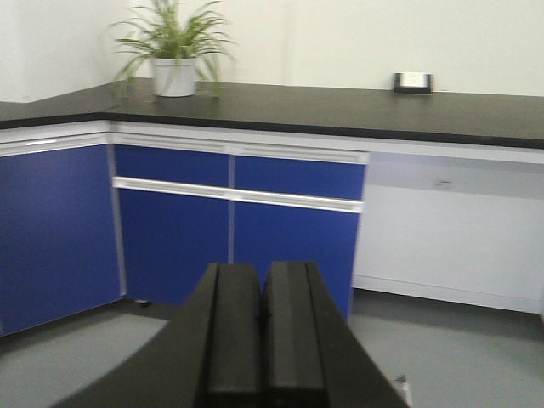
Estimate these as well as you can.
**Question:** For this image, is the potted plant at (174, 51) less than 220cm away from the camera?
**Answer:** yes

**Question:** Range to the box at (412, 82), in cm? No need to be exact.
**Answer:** 164cm

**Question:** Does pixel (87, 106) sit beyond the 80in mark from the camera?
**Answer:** no

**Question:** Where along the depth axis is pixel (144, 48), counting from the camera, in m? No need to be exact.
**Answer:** 1.50m

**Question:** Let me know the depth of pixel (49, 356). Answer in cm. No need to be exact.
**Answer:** 132cm

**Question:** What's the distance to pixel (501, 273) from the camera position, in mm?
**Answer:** 1526mm

